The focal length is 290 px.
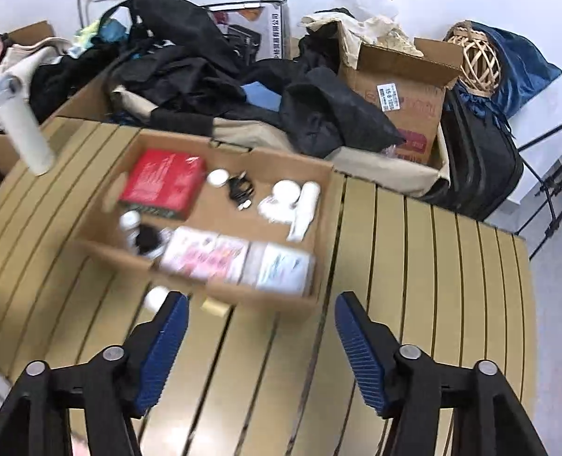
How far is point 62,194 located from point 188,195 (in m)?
0.259

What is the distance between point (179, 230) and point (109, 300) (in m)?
0.139

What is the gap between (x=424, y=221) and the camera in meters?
0.450

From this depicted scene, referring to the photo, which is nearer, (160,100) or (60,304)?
(60,304)

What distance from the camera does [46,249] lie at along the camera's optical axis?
1.136 feet

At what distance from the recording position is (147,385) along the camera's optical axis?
67 millimetres

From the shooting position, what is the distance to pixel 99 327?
307mm

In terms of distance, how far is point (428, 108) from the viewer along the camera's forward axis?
50.8cm

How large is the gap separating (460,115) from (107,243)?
2.437ft

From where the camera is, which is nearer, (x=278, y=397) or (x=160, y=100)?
(x=278, y=397)

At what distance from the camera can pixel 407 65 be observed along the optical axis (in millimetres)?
438

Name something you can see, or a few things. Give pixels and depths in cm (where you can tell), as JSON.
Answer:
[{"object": "black cable", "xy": [240, 187]}, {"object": "red book", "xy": [164, 180], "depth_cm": 38.4}, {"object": "tall white flask", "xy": [26, 129], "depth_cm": 32.8}, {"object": "shallow cardboard box", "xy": [117, 248]}, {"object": "white bottle", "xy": [304, 206], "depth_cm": 40.7}, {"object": "small white jar", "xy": [156, 297]}]

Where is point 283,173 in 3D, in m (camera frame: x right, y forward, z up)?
(0.004, 0.424, 0.081)

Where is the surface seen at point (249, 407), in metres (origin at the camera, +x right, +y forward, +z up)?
(-0.034, 0.288, -0.211)

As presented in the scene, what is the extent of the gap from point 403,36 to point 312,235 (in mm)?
603

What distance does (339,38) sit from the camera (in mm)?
512

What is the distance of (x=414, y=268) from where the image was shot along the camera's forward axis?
1.322 feet
